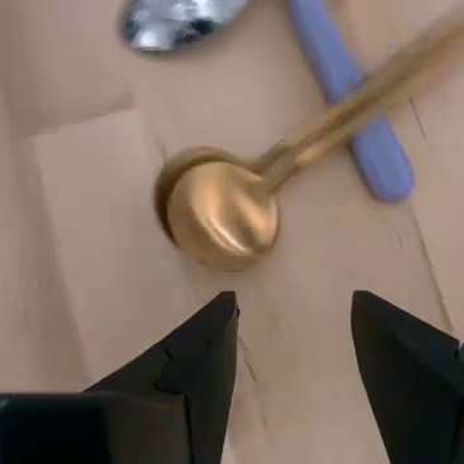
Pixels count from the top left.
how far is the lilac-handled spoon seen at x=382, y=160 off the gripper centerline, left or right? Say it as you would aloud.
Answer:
thirty-five millimetres to the right
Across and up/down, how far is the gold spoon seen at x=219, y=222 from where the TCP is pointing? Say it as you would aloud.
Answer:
twenty-four millimetres to the left / twelve millimetres up
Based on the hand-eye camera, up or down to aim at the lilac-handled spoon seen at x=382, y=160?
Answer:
up
